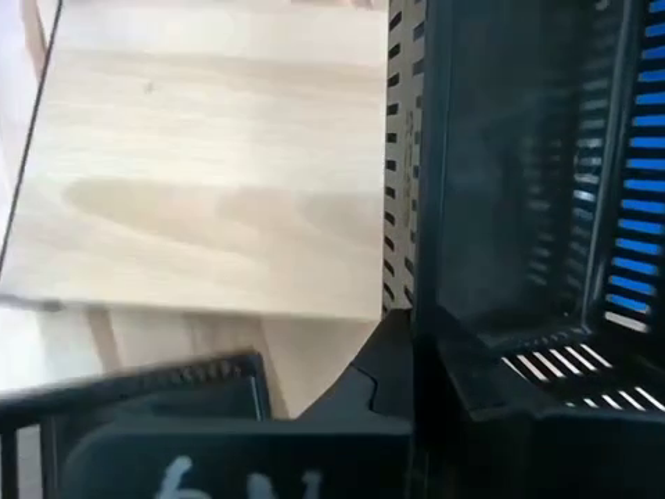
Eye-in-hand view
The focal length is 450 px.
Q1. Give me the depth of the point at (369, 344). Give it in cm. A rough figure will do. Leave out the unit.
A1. 8

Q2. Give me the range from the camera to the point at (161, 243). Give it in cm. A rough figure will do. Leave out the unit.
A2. 26

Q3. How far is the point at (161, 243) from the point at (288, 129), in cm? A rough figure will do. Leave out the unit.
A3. 10

